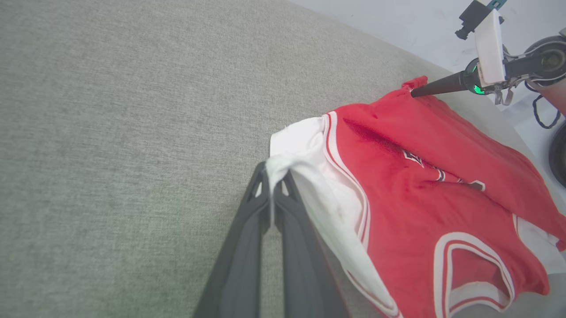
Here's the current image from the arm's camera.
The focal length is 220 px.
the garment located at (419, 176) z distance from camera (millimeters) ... 223
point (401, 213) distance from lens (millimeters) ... 196
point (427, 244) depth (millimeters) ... 189
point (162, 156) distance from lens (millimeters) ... 145
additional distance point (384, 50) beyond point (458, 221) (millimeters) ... 147
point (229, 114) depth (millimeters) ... 179
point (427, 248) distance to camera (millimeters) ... 187
